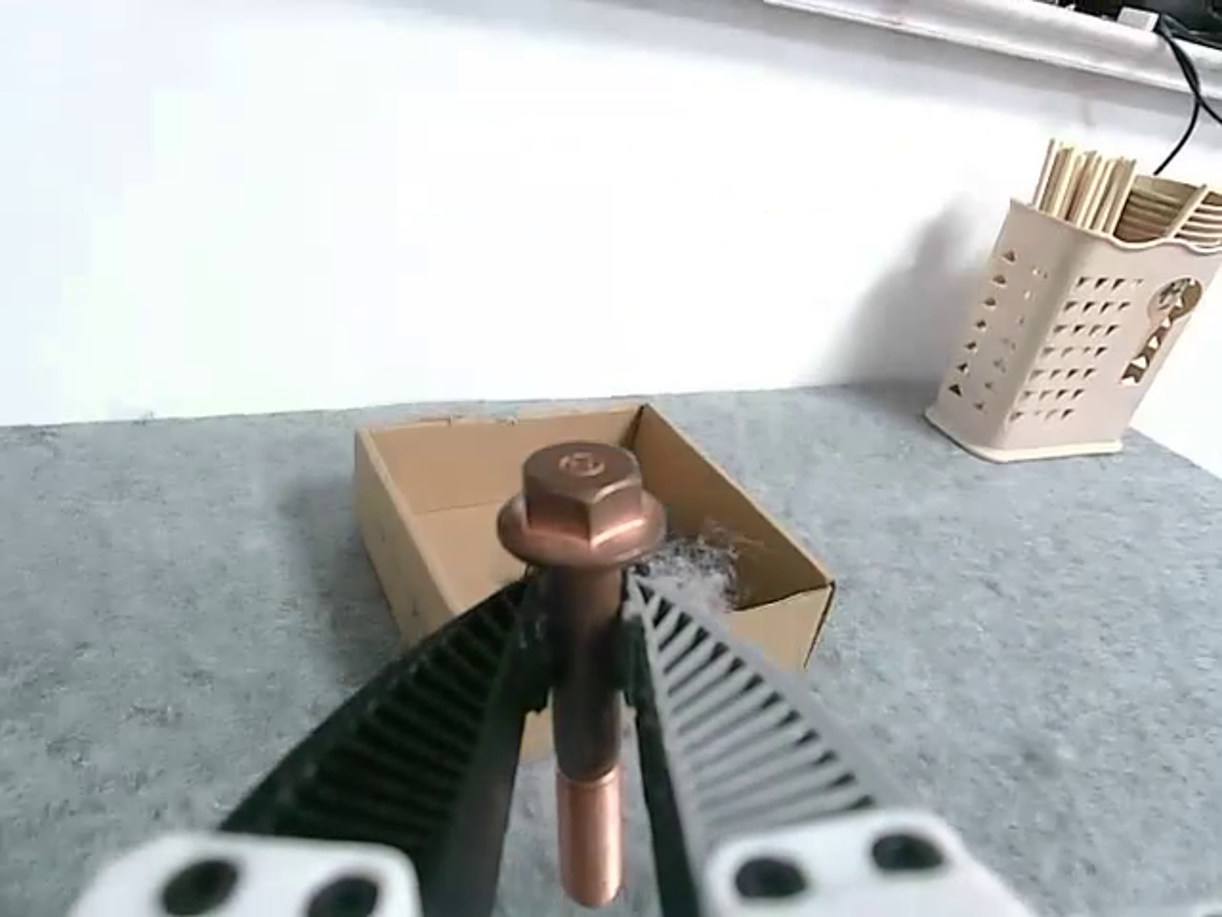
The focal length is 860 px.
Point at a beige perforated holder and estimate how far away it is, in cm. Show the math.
Position in the image: (1070, 316)
Opposite edges: (1024, 459), (1113, 240)
Size in the image = √((1113 − 1024)² + (459 − 240)²) = 236 px
True size ≈ 15.2 cm
Depth = focal length × true size / size in the image = 860 × 15.2 / 236 = 55.4 cm
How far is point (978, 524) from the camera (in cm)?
50.7
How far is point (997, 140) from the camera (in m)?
0.598
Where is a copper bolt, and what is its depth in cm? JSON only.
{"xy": [583, 633], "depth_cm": 11.4}
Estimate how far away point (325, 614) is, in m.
0.349
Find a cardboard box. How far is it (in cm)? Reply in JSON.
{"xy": [449, 505], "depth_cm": 42.1}
